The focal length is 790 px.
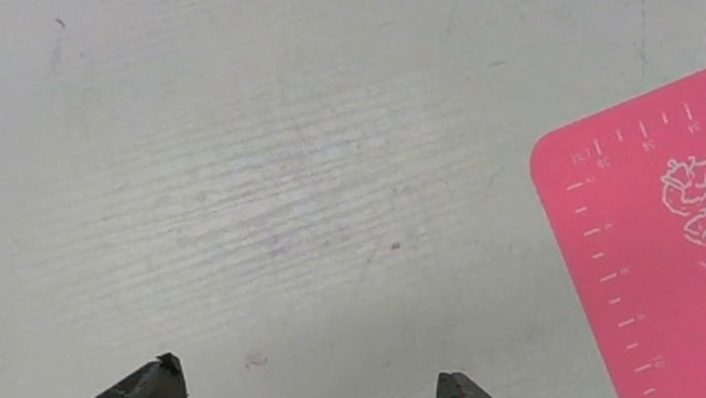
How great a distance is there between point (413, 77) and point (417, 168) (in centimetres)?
3.5

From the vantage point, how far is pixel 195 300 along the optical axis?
0.308 m

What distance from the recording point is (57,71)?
1.030 ft

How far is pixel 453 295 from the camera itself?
1.017 ft

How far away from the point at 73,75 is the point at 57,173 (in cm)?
3.9

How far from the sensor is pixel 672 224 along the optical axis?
0.314 meters

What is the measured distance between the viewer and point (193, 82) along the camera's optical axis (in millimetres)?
315

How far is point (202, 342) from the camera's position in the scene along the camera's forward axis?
12.05 inches

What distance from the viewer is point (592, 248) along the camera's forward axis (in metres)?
0.312

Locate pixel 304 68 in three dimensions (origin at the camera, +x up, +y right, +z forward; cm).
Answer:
(5.0, -1.9, 31.6)

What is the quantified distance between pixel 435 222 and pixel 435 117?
0.041 m

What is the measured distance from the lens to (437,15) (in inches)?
12.57

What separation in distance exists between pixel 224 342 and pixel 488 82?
14.5cm

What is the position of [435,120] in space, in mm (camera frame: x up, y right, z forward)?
(30, 32, 316)

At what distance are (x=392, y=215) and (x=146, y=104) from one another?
0.106 m

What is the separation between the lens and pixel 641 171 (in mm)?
315

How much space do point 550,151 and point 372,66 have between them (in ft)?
0.254

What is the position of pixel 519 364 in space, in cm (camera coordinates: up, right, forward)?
(-6.6, 6.6, 30.8)
